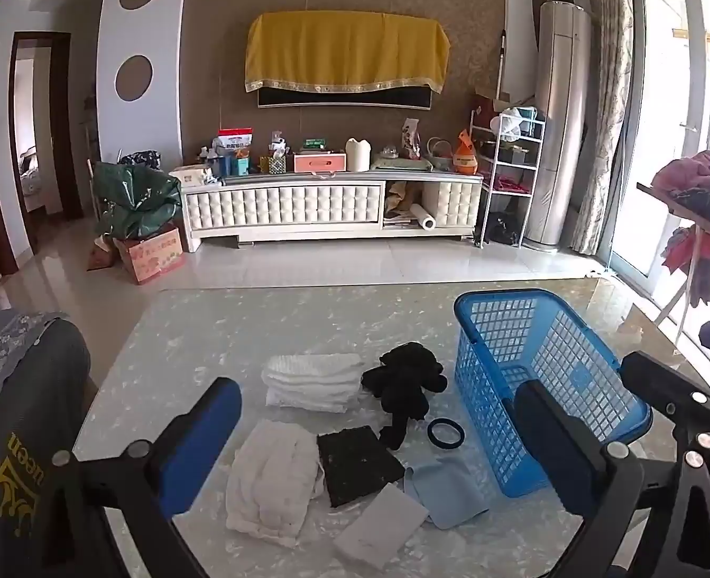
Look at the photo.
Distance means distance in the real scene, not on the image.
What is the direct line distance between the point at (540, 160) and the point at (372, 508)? 197.6 centimeters
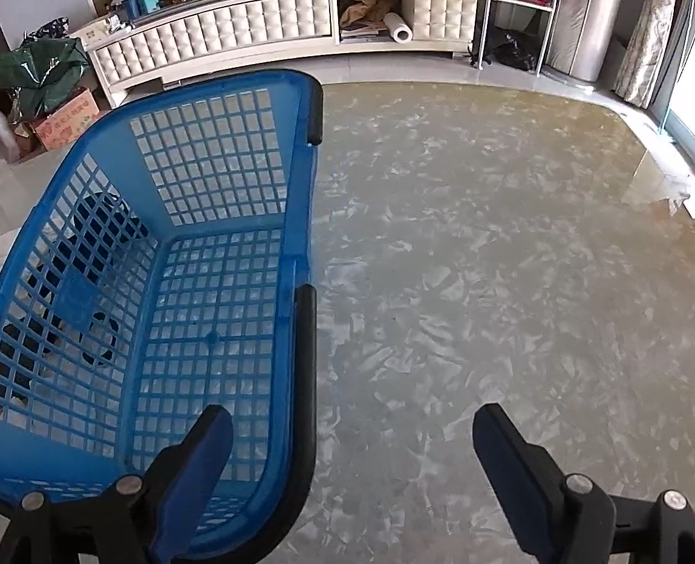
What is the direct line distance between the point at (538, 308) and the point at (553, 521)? 22.1 centimeters
